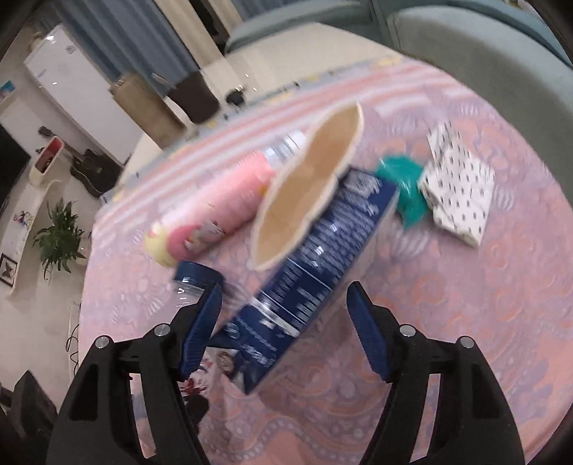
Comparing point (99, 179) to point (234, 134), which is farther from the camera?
point (99, 179)

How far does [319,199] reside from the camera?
0.325 feet

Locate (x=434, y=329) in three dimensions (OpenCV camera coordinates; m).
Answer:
(0.092, 0.060, 0.107)

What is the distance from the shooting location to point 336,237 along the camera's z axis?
0.323 feet

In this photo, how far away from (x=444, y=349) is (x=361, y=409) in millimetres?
77

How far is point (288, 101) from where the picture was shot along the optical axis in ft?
0.909

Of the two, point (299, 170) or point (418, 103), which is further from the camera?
point (418, 103)

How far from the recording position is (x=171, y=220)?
0.553 ft

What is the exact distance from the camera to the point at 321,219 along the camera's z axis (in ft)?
0.335

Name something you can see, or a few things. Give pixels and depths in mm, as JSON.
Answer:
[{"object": "blue milk carton", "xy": [316, 285], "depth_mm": 94}, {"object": "teal scrap", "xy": [404, 186], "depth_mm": 131}, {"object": "crushed paper cup", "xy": [308, 187], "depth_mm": 97}, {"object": "dotted napkin", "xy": [459, 191], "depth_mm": 121}]

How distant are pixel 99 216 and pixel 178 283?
45.4 centimetres

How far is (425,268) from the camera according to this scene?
126 mm

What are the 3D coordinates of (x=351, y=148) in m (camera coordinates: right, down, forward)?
(0.031, -0.040, 0.098)

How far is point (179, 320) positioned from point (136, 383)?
0.651 feet

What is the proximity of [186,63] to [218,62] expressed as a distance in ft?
4.209

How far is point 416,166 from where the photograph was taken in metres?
0.133

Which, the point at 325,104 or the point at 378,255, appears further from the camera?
the point at 325,104

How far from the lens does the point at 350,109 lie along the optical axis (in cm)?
9.9
